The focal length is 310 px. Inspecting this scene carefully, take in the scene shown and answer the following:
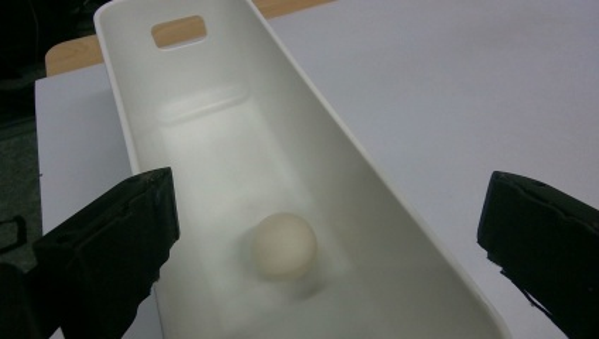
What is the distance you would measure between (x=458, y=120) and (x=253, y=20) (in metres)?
0.20

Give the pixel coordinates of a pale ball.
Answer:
(283, 245)

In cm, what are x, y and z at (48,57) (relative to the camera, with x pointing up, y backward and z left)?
(13.2, -35.8, 29.5)

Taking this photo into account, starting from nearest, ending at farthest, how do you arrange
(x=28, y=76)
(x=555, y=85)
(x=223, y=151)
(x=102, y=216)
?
(x=102, y=216)
(x=223, y=151)
(x=555, y=85)
(x=28, y=76)

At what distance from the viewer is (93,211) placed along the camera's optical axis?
0.212 feet

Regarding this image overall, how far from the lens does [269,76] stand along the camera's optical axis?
21.8 cm

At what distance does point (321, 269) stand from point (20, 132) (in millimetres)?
1363

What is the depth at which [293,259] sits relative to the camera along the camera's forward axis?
177 mm

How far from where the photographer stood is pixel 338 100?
289 mm

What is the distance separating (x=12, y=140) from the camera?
106.8 centimetres

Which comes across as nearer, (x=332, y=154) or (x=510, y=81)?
(x=332, y=154)

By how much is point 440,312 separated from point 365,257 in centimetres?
5.7

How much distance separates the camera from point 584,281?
2.38 inches

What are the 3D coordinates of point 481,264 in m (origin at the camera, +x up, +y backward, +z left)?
(-0.063, -0.203, -0.121)

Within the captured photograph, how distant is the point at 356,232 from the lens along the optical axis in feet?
0.58

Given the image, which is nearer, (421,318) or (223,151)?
(421,318)

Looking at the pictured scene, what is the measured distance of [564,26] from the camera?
0.37 m

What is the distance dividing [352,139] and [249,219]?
0.11 metres
